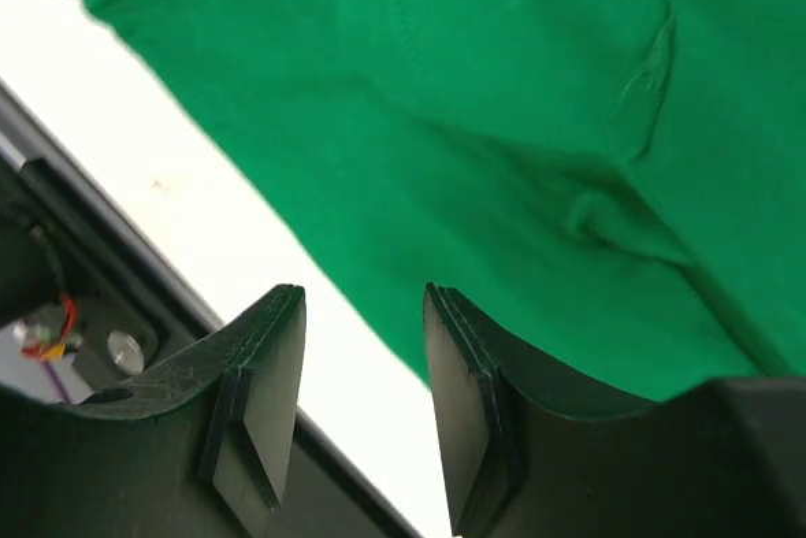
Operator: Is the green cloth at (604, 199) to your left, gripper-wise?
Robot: no
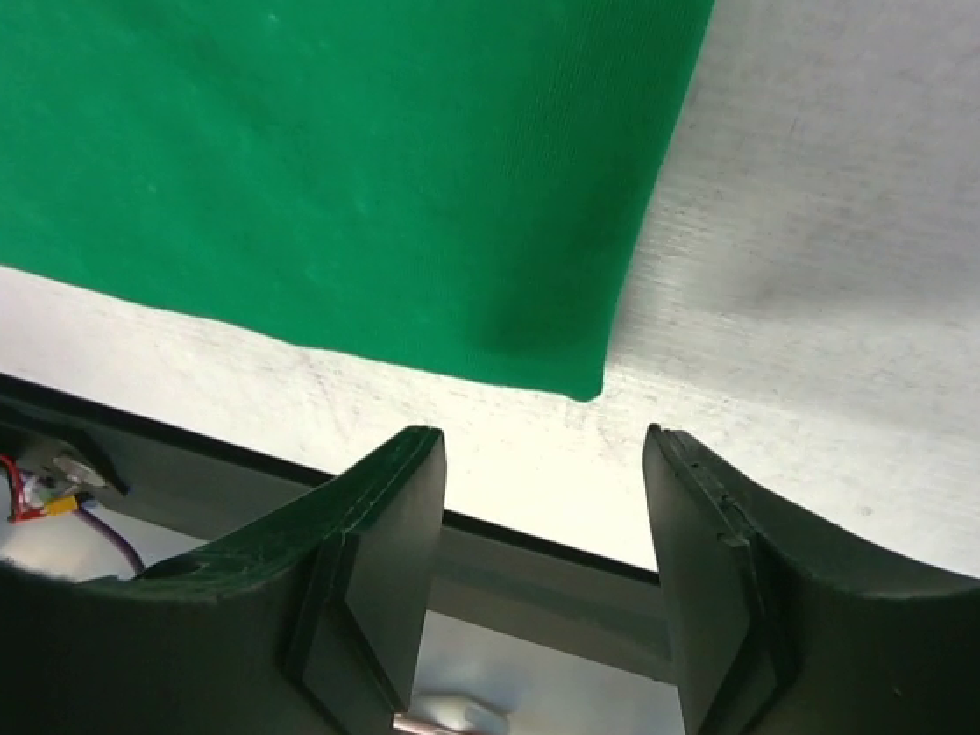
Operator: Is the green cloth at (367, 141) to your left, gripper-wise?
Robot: yes
